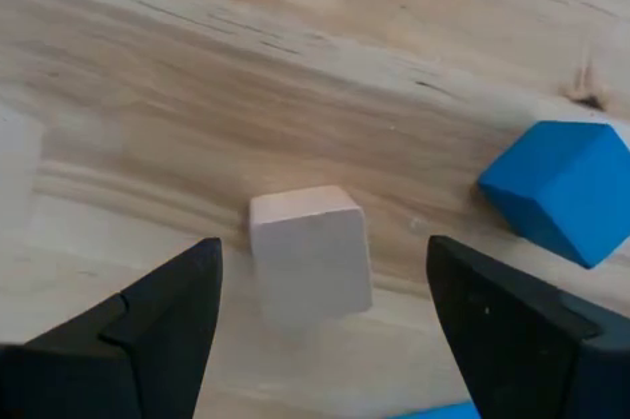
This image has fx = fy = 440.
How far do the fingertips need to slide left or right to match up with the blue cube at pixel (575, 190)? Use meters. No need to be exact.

Right by 0.07 m.

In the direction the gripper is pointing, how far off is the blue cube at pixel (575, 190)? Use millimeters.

~13 mm.

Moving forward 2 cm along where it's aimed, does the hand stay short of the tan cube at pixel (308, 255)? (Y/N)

N.

